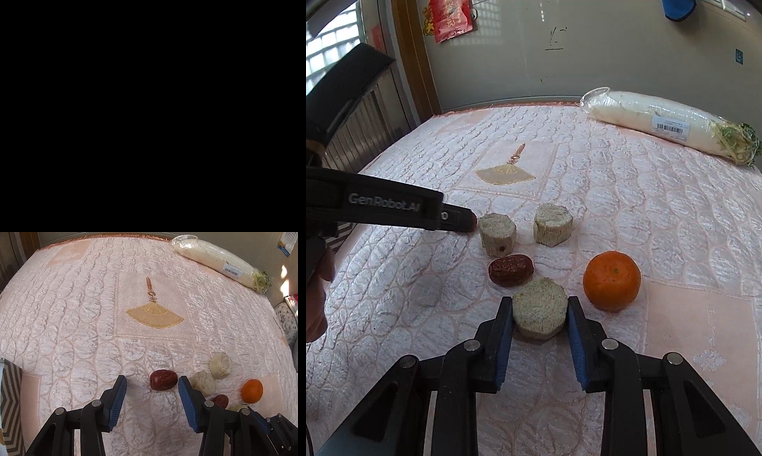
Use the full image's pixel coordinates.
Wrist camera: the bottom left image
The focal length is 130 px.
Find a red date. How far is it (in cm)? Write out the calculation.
Position in the image: (163, 379)
Endpoints: (163, 369), (163, 390)
Size in pixels = 390 − 369 = 21 px
Physical size ≈ 2.0 cm
Distance from the camera = focal length × physical size / size in pixels = 130 × 2.0 / 21 = 12.4 cm
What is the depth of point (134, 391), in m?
0.124
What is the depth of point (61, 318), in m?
0.140
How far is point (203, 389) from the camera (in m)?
0.115
